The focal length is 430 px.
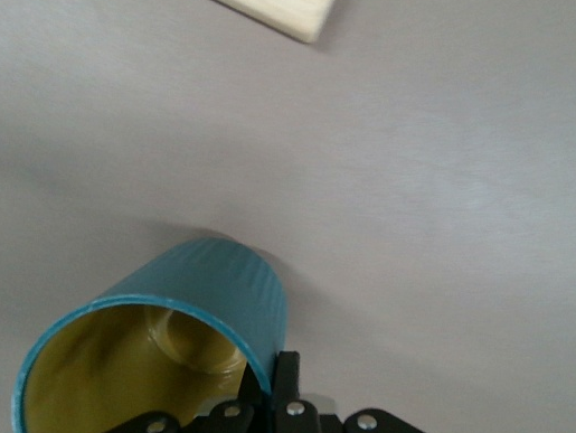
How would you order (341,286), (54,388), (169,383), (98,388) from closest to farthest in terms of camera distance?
(54,388)
(98,388)
(169,383)
(341,286)

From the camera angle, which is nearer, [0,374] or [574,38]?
[574,38]

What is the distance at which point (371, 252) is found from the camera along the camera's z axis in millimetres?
233

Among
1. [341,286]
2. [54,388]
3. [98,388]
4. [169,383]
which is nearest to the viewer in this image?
[54,388]

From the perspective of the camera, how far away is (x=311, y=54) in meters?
0.220

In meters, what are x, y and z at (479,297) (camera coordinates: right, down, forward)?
(0.106, 0.045, 0.235)

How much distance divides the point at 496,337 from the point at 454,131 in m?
0.117

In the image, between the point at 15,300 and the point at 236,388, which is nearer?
the point at 236,388

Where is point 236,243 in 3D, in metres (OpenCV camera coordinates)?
(-0.027, 0.014, 0.230)

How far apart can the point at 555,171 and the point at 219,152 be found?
0.179 meters

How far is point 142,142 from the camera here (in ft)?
0.741

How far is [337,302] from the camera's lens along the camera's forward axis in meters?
0.236

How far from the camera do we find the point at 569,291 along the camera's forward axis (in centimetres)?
23.5

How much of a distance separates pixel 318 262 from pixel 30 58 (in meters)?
0.179

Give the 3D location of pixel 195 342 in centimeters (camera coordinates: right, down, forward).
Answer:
(-4.8, 6.5, 22.5)

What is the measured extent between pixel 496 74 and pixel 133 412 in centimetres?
23.9

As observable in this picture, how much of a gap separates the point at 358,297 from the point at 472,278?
6.4cm

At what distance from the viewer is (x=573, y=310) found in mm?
236

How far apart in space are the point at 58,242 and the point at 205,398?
0.113 metres

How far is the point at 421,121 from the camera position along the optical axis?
0.224m

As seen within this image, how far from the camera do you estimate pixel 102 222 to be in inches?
9.11

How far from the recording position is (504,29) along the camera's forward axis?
0.715 feet

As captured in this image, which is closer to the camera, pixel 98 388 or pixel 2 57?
pixel 98 388
